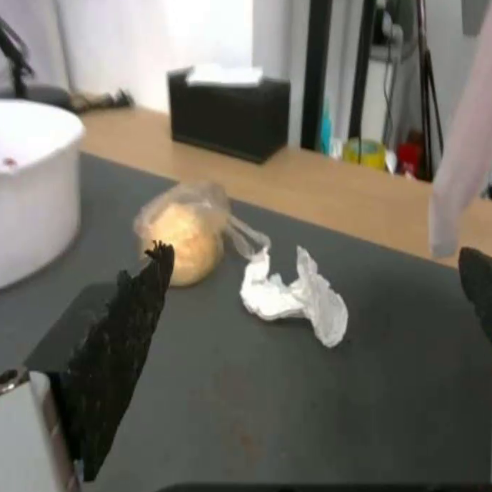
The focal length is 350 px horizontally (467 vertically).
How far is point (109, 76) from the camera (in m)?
0.891
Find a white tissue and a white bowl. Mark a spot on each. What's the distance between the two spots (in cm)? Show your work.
White tissue: pixel (310, 298), depth ≈ 32.2 cm
White bowl: pixel (12, 148), depth ≈ 45.7 cm
Gap in the image plane ≈ 41.3 cm
Depth gap = 45.7 − 32.2 = 13.5 cm
Distance = √(gap in the image plane² + depth gap²) = √(41.3² + 13.5²) = 43.5 cm
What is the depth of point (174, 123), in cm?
71.0
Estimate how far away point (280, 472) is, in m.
0.239
